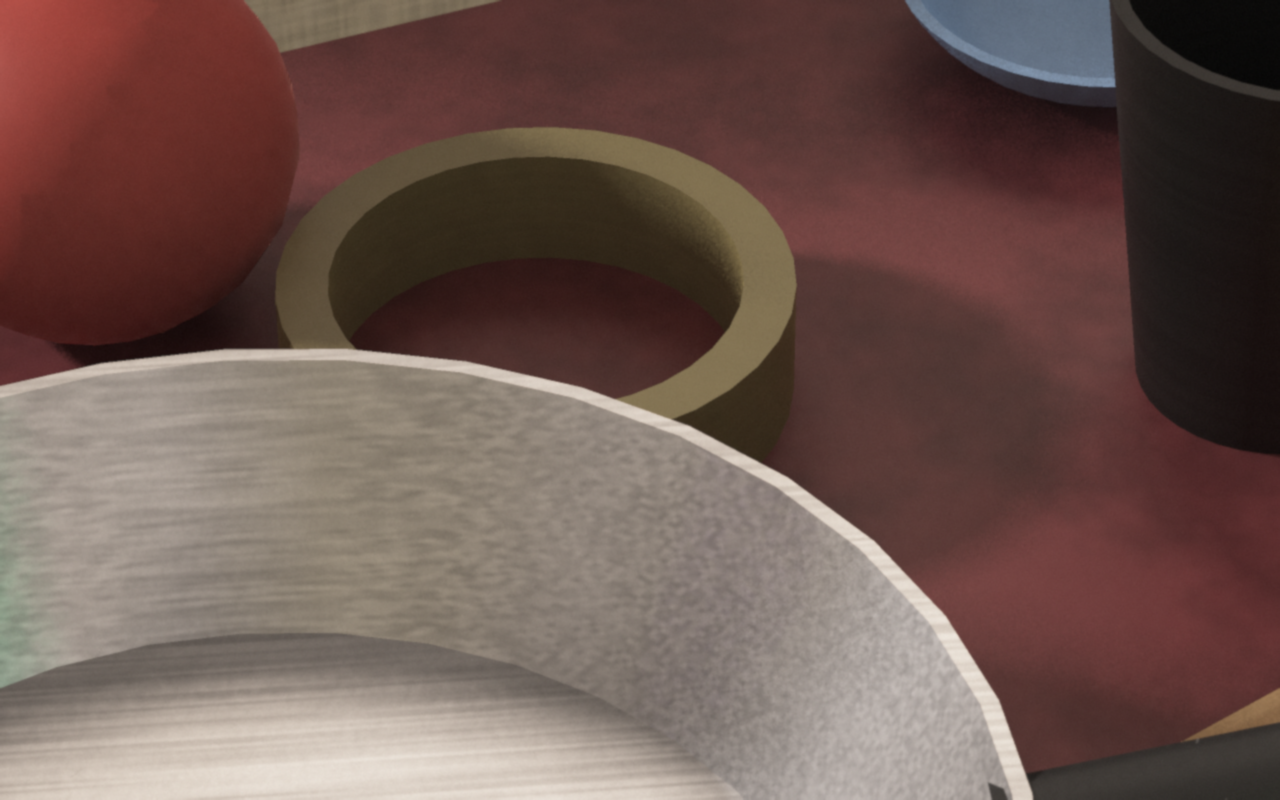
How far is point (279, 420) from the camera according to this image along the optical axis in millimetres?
740

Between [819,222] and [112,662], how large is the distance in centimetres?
18.1

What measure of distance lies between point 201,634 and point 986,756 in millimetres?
152

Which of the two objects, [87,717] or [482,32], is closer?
[87,717]

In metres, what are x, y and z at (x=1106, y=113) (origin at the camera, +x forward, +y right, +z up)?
(0.872, 0.094, 0.058)

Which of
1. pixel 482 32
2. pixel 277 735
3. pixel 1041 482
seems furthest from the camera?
pixel 482 32

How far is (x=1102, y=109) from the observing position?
873mm

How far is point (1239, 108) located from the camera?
73.2cm

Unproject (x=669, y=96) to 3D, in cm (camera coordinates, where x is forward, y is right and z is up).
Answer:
(87.7, 0.6, 6.1)

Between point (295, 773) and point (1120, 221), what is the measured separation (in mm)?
219

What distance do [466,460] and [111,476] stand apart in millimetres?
61

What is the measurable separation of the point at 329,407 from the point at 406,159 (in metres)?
0.094

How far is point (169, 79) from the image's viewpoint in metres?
0.773

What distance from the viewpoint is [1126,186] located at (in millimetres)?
775

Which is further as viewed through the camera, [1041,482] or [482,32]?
[482,32]

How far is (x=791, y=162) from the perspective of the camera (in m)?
0.859

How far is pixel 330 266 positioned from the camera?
2.604ft

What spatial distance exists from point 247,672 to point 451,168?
4.90 inches

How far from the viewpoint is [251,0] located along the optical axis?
1108mm

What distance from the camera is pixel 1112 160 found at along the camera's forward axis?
0.860 m

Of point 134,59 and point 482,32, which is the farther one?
point 482,32

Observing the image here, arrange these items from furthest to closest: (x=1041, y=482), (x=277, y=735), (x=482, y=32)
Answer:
(x=482, y=32), (x=1041, y=482), (x=277, y=735)

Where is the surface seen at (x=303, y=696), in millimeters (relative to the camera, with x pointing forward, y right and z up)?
(733, -57, -50)
